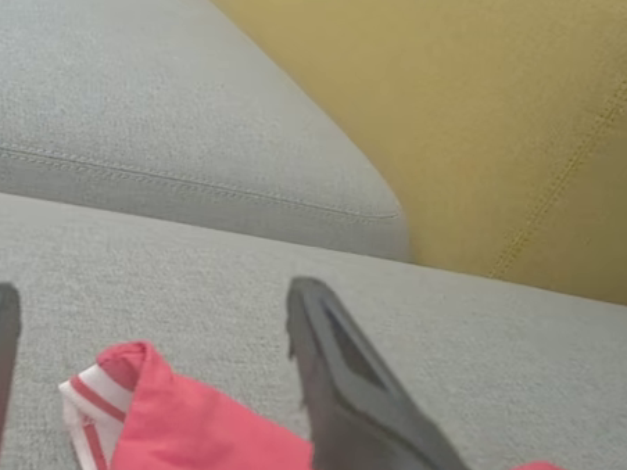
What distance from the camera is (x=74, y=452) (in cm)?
20.1

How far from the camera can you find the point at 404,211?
2.496 feet

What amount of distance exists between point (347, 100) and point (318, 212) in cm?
31.9

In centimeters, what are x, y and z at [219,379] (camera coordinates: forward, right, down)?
(26.2, -3.6, 5.6)

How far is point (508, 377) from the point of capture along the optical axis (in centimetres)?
36.7

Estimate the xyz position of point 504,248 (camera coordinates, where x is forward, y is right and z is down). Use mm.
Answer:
(683, 170, 13)

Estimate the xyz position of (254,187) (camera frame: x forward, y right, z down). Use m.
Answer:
(0.569, -0.049, -0.039)

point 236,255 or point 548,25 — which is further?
point 548,25

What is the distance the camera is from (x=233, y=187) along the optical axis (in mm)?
557

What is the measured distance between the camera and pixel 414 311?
0.396 m

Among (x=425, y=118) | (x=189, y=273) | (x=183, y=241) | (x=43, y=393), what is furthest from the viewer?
(x=425, y=118)

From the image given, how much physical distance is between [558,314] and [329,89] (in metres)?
0.506

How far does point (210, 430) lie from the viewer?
0.192 metres

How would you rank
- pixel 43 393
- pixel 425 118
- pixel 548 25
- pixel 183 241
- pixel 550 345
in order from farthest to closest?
pixel 425 118, pixel 548 25, pixel 550 345, pixel 183 241, pixel 43 393

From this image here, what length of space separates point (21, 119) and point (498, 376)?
360mm

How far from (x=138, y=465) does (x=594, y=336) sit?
1.237 feet

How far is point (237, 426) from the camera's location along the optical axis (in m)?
0.201

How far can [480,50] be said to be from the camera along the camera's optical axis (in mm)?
718

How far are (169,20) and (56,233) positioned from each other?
0.553 m

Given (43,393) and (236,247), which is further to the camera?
(236,247)

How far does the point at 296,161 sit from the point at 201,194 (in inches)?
4.40

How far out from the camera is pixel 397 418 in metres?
0.081

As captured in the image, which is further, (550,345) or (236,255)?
(550,345)
